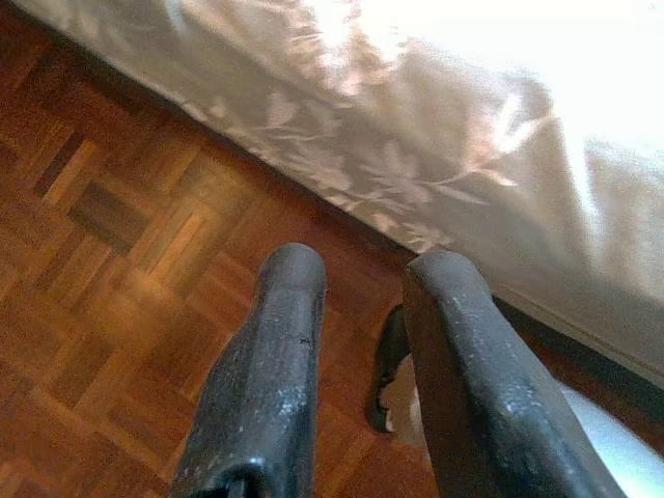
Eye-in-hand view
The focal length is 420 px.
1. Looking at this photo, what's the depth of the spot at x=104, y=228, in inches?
The depth is 28.4 in.
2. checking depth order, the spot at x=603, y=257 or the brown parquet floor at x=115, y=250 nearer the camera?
The spot at x=603, y=257 sits closer.
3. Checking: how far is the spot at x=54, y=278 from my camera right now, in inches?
Its depth is about 28.3 in.
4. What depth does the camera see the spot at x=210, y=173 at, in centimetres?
Maybe 71.7 cm.
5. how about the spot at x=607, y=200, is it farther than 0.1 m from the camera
yes
